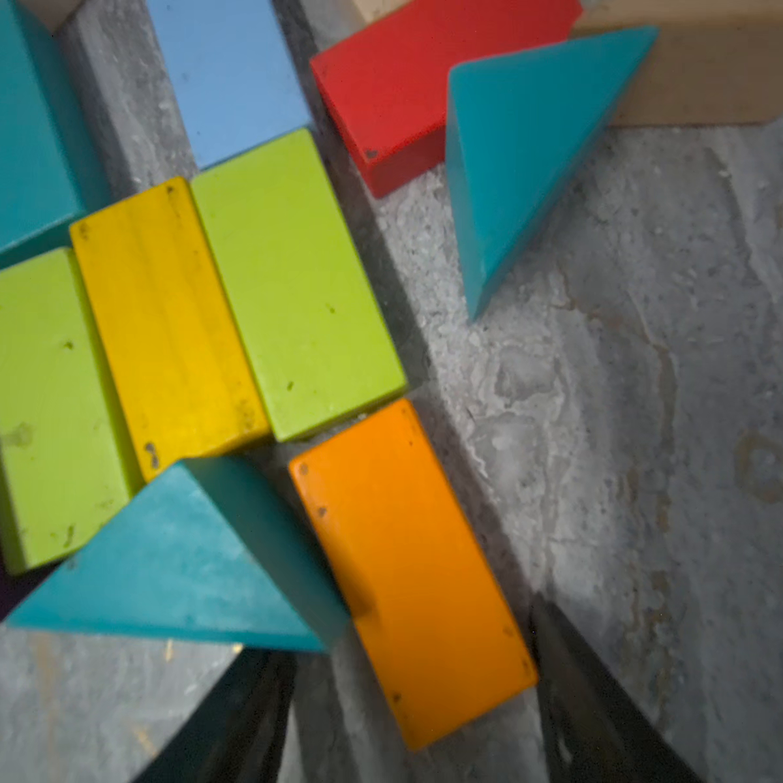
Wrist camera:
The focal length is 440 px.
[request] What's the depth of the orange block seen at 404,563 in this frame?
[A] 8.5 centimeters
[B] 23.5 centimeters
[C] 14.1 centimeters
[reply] [A]
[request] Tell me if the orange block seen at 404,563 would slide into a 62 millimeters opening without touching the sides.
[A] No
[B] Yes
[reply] [B]
